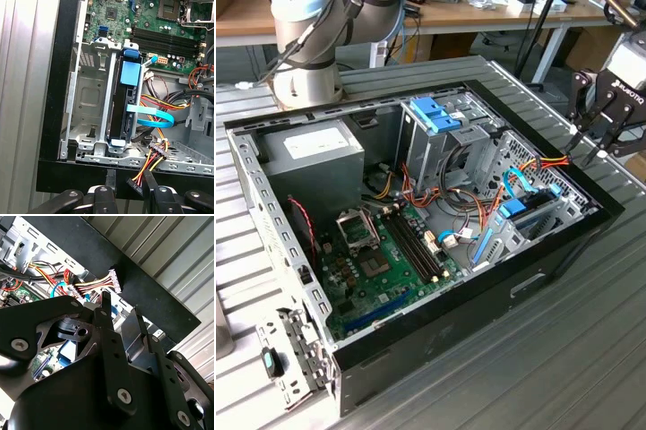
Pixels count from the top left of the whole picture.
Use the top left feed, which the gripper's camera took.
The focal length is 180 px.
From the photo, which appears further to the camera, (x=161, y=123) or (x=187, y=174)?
(x=161, y=123)

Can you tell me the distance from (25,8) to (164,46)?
0.281 m

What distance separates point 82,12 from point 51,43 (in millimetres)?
188

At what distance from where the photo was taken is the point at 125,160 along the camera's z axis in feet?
0.647

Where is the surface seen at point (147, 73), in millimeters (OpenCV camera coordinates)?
(82, -67, 350)

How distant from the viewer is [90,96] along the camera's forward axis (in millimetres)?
359

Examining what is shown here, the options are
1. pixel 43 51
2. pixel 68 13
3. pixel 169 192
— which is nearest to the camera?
pixel 169 192

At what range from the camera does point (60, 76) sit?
0.610 feet

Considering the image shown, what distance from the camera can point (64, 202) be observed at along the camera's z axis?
0.307 ft

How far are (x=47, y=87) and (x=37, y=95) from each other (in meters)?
0.024

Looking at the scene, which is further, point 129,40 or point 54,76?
point 129,40

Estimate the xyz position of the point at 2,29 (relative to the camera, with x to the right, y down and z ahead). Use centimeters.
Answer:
(-19.9, -14.8, 35.1)

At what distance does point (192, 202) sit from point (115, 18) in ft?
1.094

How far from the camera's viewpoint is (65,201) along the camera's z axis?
0.094m

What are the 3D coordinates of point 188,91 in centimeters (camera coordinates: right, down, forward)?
(14.7, -2.9, 30.8)

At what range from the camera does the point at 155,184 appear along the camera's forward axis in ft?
0.391

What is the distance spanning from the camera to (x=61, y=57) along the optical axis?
0.608 ft

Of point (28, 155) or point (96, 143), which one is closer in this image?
point (96, 143)

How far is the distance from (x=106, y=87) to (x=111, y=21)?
19.2cm

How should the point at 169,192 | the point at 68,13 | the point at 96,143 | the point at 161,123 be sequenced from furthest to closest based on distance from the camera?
the point at 161,123 → the point at 96,143 → the point at 68,13 → the point at 169,192

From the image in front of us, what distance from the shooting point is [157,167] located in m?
0.199

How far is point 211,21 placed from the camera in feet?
1.063

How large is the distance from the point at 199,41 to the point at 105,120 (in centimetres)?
26.3
